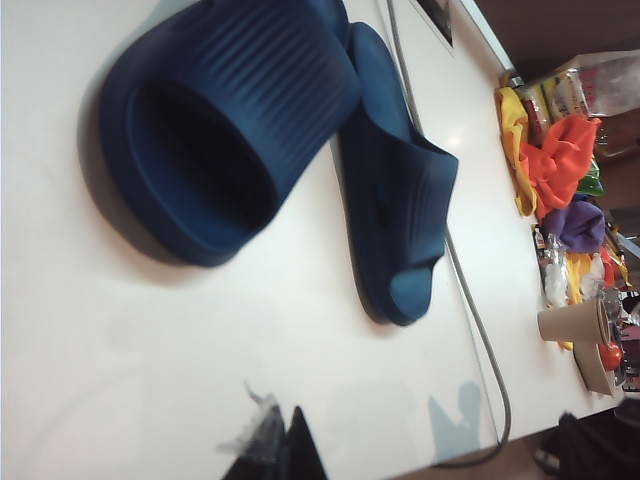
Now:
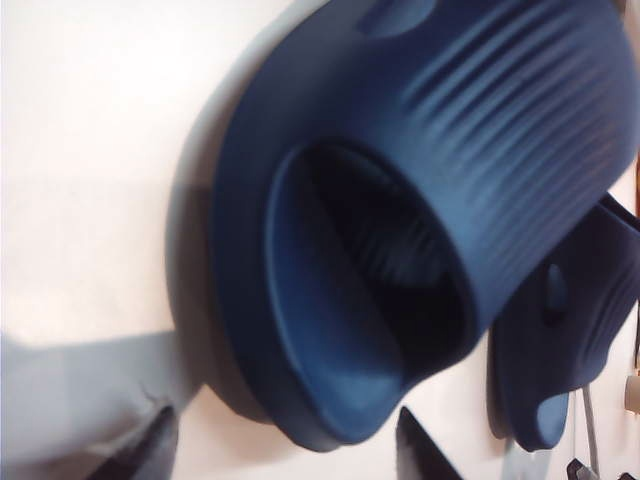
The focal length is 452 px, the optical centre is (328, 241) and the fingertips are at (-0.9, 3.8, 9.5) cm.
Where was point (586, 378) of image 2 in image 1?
[416, 254]
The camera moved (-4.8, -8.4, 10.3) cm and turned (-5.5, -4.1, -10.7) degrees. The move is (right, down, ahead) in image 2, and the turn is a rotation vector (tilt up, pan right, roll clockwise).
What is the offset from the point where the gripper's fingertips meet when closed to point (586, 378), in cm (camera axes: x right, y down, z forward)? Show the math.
Match in image 1: (416, 254)
Lens distortion: small
Without the rotation = (416, 254) rotated by (5.5, 4.1, 10.7) degrees = (450, 230)
Disparity in y = 230 − 378 = -148 px
Pixels from centre = 230 − 241 = -11 px
Depth = (focal length × move down − pixels from centre × move ahead) / disparity = (452 × (-8.4) − (-11) × 10.3) / (-148) = (-3796.8 − (-113.3)) / (-148) = -3683.5 / (-148) = 24.9 cm
Right of the camera = (x − centre x) × depth / focal length = (586 − 328) × 24.9 / 452 = 14.2 cm
Down from the camera = (y − centre y) × depth / focal length = (378 − 241) × 24.9 / 452 = 7.5 cm
From the fingertips = (right, down, depth) − fingertips = (14.2, 7.5, 24.9) − (-0.9, 3.8, 9.5) = (15.1, 3.7, 15.4) cm
Between the fingers? no
